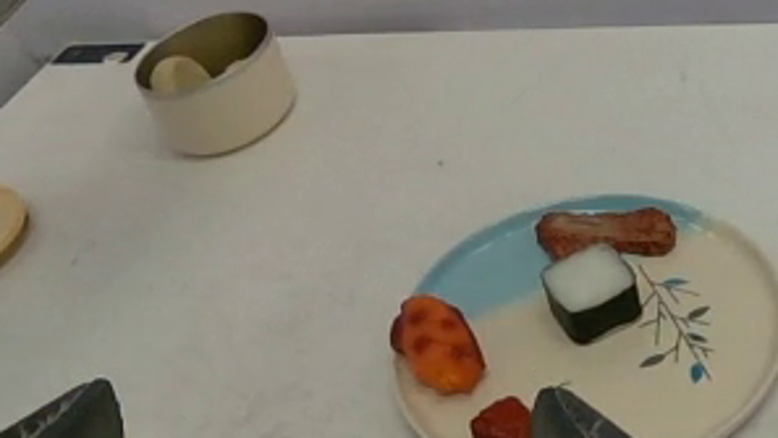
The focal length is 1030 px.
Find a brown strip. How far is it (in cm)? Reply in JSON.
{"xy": [603, 232], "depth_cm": 58.6}
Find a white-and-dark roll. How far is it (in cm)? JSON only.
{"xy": [588, 287], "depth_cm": 53.1}
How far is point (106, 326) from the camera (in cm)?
69.3
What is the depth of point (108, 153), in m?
0.87
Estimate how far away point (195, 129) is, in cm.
79.2
